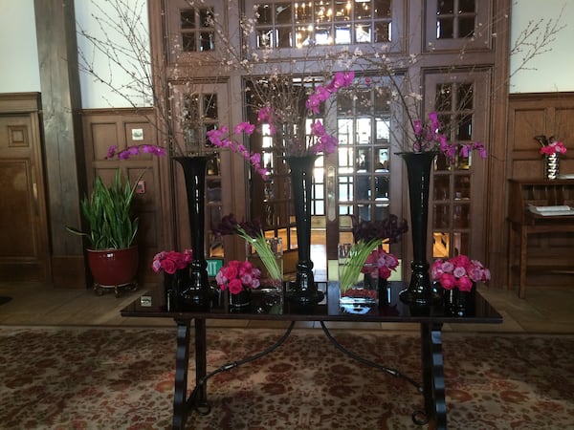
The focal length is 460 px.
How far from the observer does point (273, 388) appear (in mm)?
2502

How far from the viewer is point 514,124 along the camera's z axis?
4148 mm

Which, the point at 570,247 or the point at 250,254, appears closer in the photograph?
the point at 250,254

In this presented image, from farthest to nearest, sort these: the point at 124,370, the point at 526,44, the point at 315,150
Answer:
the point at 526,44, the point at 124,370, the point at 315,150

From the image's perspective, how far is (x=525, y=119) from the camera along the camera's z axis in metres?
4.14

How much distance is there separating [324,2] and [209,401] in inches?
137

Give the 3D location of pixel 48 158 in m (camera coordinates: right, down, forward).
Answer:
(-2.31, -0.55, 4.50)

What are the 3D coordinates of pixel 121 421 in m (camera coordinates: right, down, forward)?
(-0.80, 0.99, 2.22)

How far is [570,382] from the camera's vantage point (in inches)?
99.5

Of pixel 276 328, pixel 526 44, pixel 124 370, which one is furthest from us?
pixel 526 44

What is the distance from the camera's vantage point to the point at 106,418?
226cm

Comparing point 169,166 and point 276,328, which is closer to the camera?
point 276,328

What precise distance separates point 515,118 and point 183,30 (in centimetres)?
314

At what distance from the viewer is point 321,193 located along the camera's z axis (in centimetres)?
894

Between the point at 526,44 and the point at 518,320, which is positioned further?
the point at 526,44

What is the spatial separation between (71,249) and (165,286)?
2.76 meters

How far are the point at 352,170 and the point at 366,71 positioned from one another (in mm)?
906

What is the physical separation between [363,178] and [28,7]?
361 cm

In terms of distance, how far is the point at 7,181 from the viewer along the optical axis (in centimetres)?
475

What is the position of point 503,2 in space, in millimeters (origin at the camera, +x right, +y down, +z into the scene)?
(1864, -1831, 3994)

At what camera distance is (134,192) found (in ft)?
14.9

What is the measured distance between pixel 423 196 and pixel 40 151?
407 centimetres

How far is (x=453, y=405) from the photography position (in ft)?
7.59
